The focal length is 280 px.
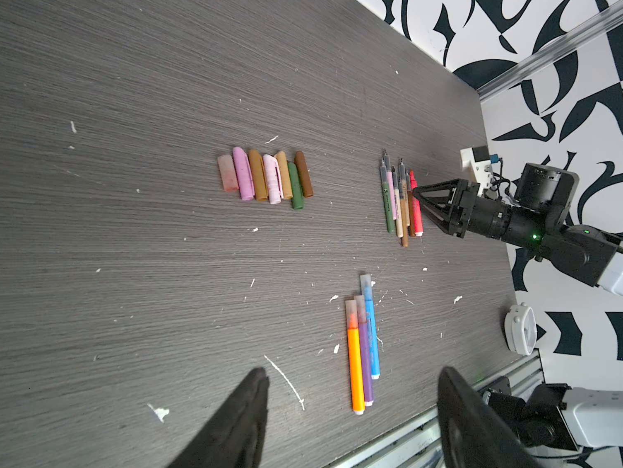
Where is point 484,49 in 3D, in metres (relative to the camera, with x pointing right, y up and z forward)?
(0.469, 0.468, 0.680)

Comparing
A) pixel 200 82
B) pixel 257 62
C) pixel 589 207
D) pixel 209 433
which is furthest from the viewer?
pixel 589 207

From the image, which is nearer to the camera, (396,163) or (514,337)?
(396,163)

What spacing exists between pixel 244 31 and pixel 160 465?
458 mm

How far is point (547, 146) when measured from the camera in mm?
672

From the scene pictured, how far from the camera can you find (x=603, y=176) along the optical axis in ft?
1.873

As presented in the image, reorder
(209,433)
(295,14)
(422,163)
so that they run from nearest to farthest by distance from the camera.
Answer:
(209,433)
(295,14)
(422,163)

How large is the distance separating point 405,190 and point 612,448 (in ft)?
2.455

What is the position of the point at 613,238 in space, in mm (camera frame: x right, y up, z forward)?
(404, -6, 317)

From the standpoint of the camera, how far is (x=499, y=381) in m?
0.543

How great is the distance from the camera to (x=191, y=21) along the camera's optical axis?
0.349 meters

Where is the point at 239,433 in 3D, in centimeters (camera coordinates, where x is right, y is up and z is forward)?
(-1.8, -4.8, 7.7)

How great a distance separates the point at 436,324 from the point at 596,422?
239 millimetres

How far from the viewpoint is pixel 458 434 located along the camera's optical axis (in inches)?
2.94

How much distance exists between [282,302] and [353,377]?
0.137 meters

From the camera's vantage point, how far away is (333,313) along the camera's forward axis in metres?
0.377

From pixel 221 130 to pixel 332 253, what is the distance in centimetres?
20.1

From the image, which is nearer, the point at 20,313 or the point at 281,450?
the point at 20,313

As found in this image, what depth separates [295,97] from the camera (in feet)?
1.343

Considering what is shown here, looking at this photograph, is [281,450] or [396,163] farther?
[396,163]

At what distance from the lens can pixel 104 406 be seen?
254 millimetres

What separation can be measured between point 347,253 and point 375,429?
22.9 cm

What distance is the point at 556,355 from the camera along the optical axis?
2.111 ft
